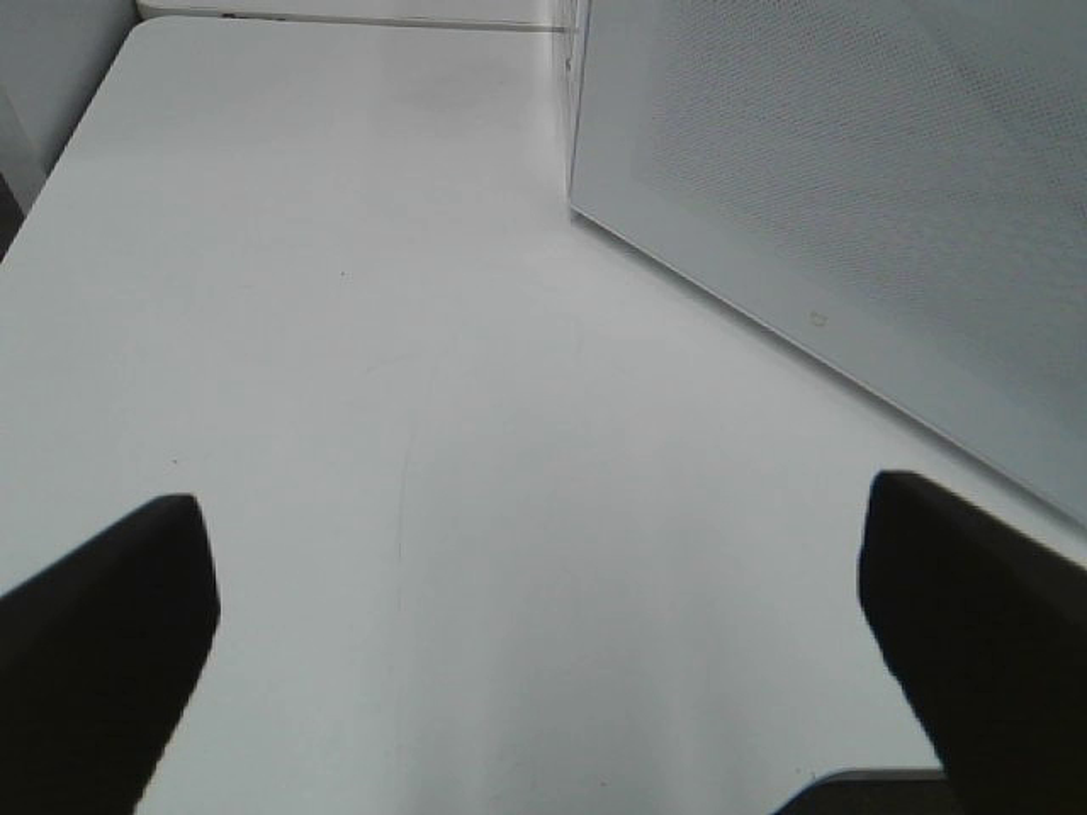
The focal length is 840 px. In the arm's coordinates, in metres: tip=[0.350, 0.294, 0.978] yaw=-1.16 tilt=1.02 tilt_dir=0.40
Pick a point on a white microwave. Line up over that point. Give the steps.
White microwave: at (858, 168)
Where the gripper would land: below the image
Gap right in the image: about 0.143 m
Gap up in the image: about 0.244 m
Image right, in the arm's axes = (cos(yaw), sin(yaw)) = (cos(-1.16), sin(-1.16)) = (0.399, -0.917)
Image up, in the arm's axes = (-sin(yaw), cos(yaw)) = (0.917, 0.399)
Move = gap right * image right + gap up * image up = 0.143 * (0.399, -0.917) + 0.244 * (0.917, 0.399) = (0.281, -0.034) m
Target = tip + move = (0.350, 0.294) + (0.281, -0.034) = (0.631, 0.260) m
Length of the move = sqrt(0.281^2 + (-0.034)^2) = 0.283 m
Lined up to begin with (within 0.02 m)? 0.283 >= 0.02, so no
